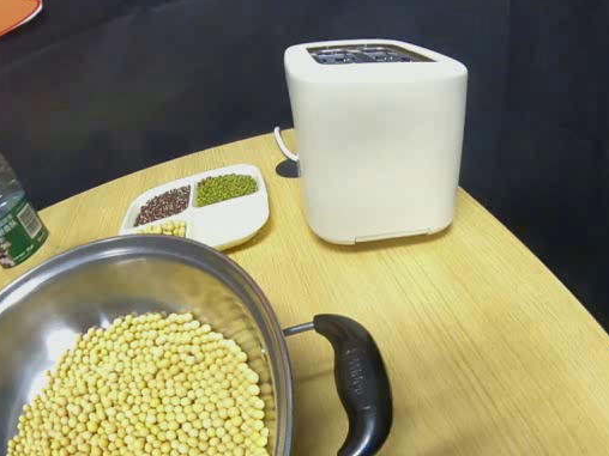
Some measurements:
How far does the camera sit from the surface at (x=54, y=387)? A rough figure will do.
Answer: ~20 centimeters
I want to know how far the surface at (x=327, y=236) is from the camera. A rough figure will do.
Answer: ~27 centimeters
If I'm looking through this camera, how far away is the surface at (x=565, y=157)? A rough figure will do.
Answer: ~51 centimeters
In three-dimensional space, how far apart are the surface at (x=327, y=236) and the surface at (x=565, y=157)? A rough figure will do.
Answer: ~49 centimeters
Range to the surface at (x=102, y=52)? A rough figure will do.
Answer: ~45 centimeters
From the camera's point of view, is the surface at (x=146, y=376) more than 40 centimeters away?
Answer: no
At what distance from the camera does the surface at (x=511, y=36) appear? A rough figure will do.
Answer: ~53 centimeters
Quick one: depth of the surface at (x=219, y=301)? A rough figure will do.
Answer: ~21 centimeters
